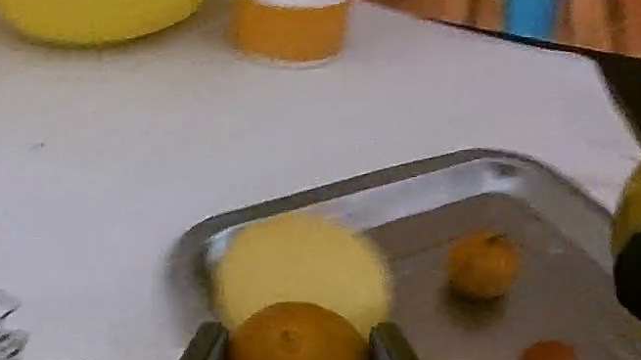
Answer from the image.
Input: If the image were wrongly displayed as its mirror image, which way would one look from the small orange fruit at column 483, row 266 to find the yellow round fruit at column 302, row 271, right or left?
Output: right
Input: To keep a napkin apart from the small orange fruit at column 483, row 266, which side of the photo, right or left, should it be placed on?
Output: left
